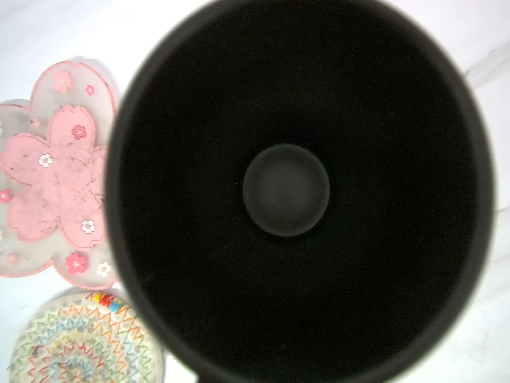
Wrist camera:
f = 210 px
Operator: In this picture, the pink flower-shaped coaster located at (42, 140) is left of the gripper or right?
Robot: left
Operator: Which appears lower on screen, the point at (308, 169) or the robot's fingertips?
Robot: the robot's fingertips
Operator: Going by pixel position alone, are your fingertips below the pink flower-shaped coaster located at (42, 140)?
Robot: yes
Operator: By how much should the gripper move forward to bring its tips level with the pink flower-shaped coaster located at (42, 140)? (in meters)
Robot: 0.095 m
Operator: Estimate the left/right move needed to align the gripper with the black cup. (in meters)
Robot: left: 0.011 m
